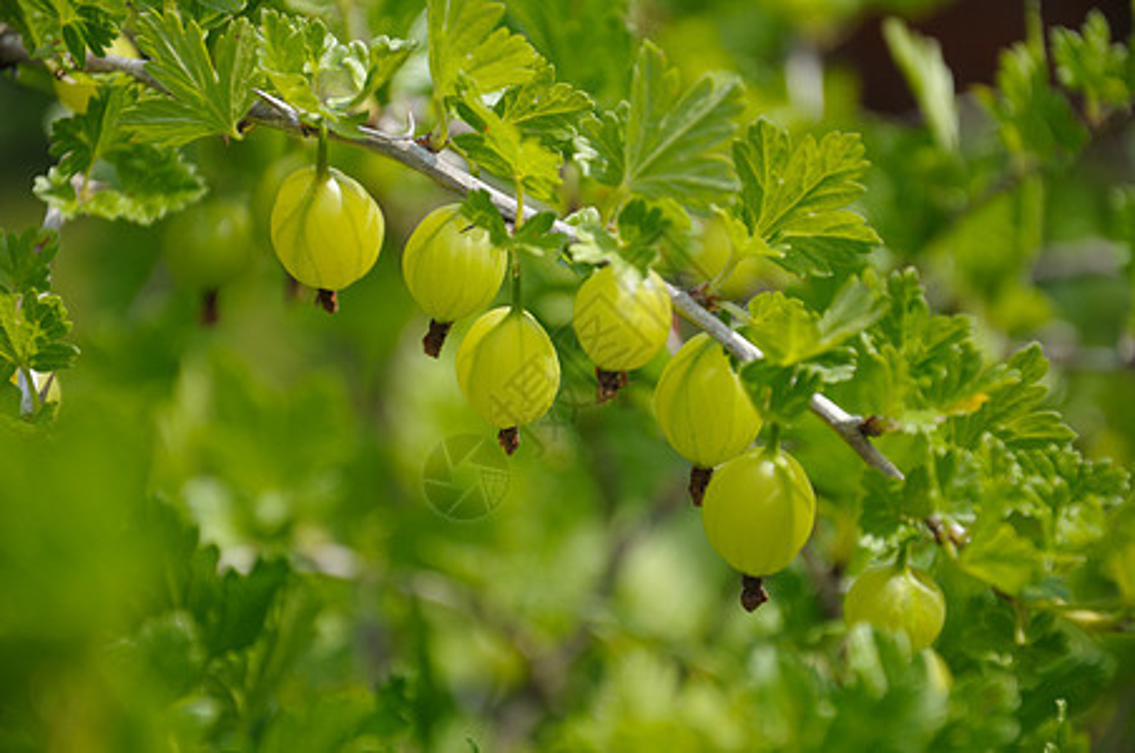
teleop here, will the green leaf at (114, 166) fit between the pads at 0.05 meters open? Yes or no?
yes
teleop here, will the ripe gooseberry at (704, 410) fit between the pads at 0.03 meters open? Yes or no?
yes
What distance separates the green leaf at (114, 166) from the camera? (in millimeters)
282 millimeters
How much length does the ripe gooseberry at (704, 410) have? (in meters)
0.025 meters
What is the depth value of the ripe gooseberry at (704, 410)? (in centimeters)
23.4 centimeters
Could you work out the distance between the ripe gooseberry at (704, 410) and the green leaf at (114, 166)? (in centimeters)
12.2 centimeters
